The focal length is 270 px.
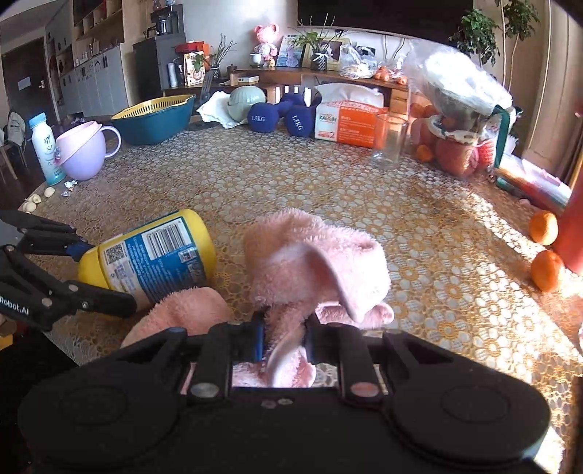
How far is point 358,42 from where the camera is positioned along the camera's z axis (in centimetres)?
144.5

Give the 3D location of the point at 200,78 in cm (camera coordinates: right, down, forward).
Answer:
(-78.9, -155.5, 203.9)

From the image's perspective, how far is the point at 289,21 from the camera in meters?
1.540

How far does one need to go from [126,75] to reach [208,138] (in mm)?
2926

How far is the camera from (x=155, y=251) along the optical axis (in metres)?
0.181

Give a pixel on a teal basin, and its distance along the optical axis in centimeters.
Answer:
(156, 119), 44.9 centimeters

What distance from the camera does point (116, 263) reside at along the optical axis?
0.169m

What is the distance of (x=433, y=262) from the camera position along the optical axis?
9.89 inches

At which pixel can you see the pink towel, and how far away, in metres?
(313, 263), 0.118 metres

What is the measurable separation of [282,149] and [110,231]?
1.014 ft

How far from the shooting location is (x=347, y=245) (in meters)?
0.121

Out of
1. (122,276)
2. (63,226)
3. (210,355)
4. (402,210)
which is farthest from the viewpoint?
(402,210)

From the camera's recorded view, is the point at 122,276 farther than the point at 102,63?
No

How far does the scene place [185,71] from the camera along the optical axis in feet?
6.328

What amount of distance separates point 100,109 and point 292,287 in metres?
4.131

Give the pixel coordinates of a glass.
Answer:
(388,140)

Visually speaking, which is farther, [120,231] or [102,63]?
[102,63]

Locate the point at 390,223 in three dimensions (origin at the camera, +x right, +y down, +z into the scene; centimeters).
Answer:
(12.0, -3.0, 29.8)

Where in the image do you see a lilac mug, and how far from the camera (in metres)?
(81,150), 0.350 metres

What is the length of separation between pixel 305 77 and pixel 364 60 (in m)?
0.554

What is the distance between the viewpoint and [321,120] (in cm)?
45.5
